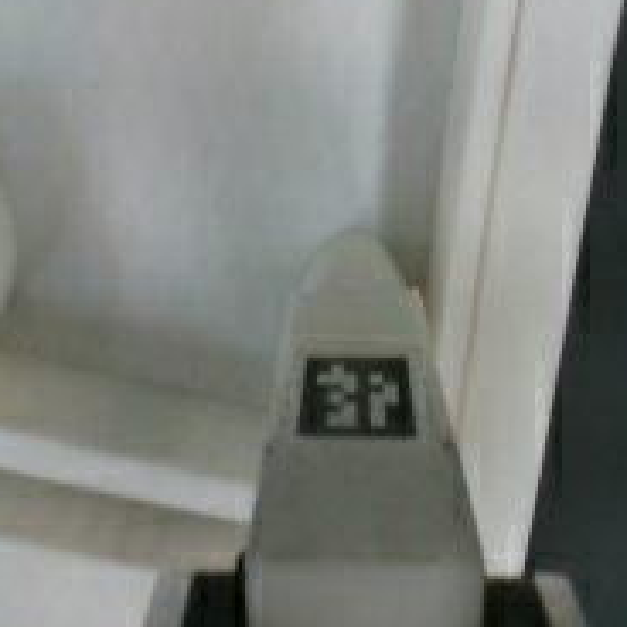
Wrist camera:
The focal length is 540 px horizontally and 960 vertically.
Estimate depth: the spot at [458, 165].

About 0.130 metres

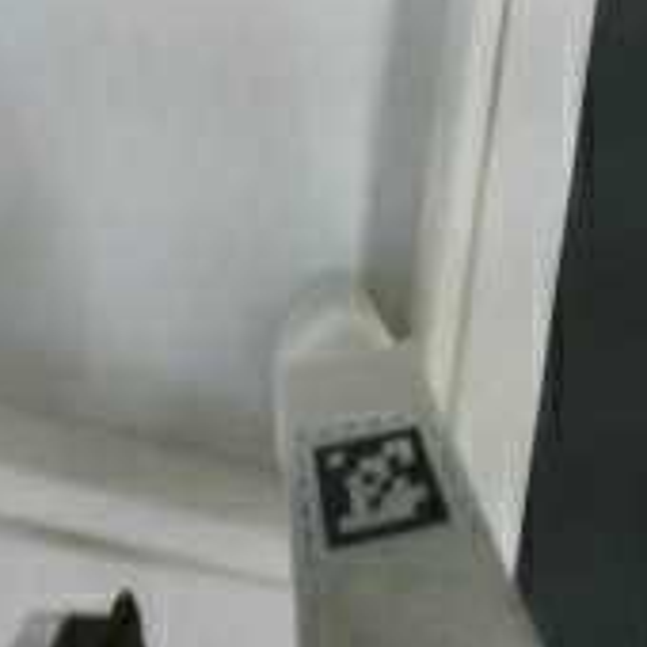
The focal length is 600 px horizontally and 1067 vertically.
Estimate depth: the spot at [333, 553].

About 0.089 metres

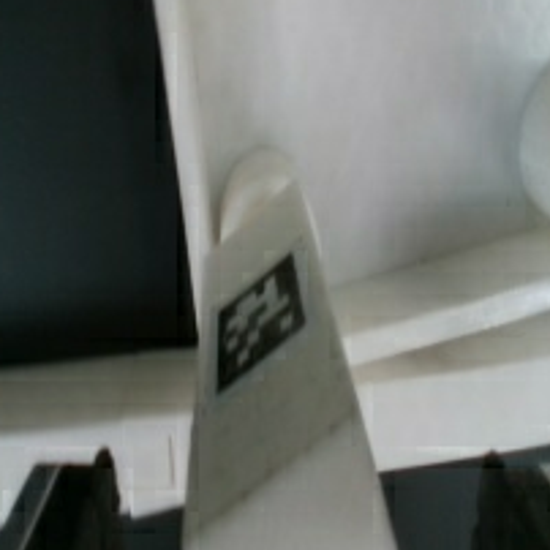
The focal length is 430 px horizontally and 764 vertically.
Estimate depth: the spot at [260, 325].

About 0.095 metres

